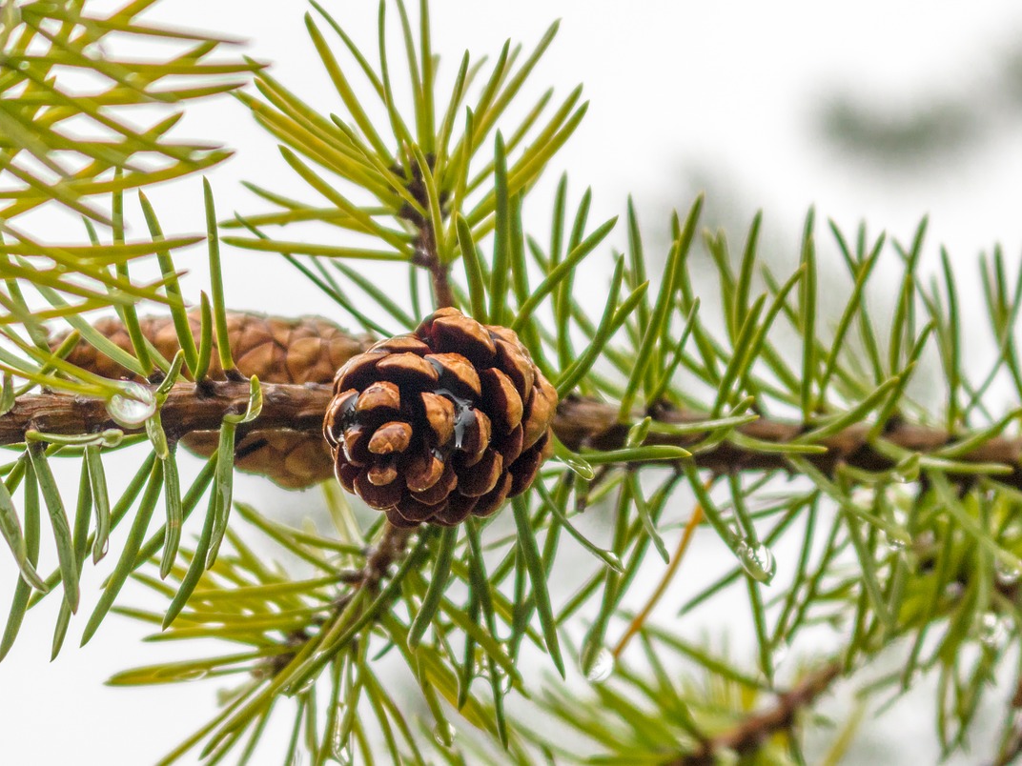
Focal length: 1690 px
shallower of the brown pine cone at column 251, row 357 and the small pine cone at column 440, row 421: small pine cone
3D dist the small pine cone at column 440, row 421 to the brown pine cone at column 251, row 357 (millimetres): 45
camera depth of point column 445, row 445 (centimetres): 20.4
